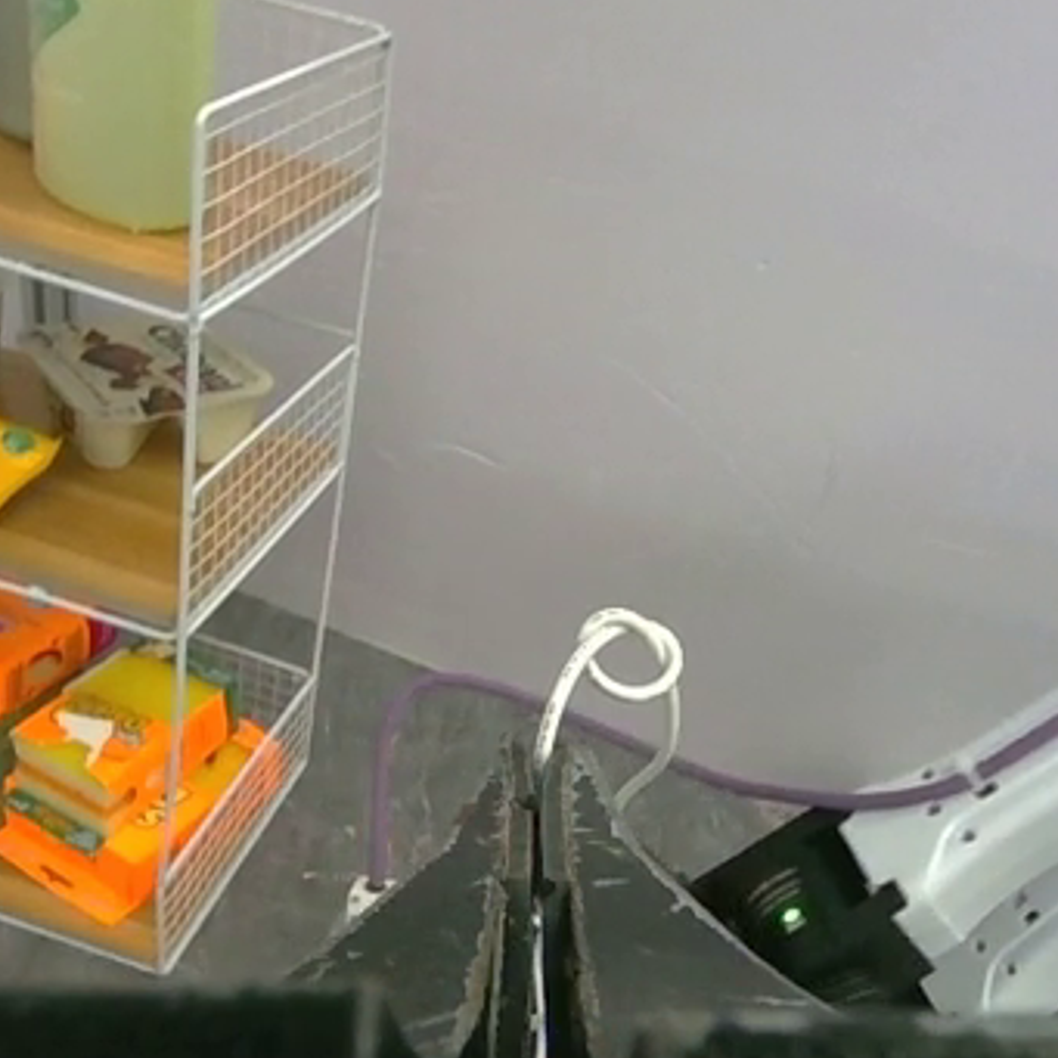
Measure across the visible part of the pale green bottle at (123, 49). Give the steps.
Actual span: about 6.8 cm
Endpoints: (32, 49), (212, 49)
Span in pixels = 212 - 32 = 180 px
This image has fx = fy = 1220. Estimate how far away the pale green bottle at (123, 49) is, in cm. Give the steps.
Depth = focal length * actual span / span in pixels = 1220 * 6.8 / 180 = 46.1 cm
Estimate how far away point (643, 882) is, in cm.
10.0
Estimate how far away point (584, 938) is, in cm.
8.4
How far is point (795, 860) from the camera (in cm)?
52.1
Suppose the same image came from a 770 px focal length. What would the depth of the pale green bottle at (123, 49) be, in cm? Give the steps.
Depth = focal length * actual span / span in pixels = 770 * 6.8 / 180 = 29.1 cm
